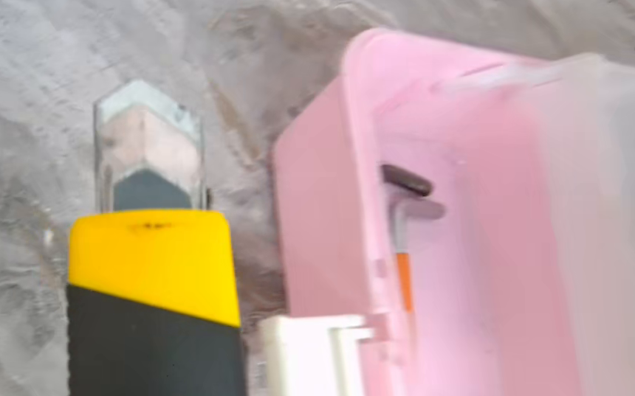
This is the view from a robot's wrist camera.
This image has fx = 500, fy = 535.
[INFO] distance camera to the surface at [97, 51]: 23.3 cm
[INFO] the surface at [45, 77] camera distance: 21.3 cm
[INFO] distance camera to the surface at [593, 383]: 23.7 cm
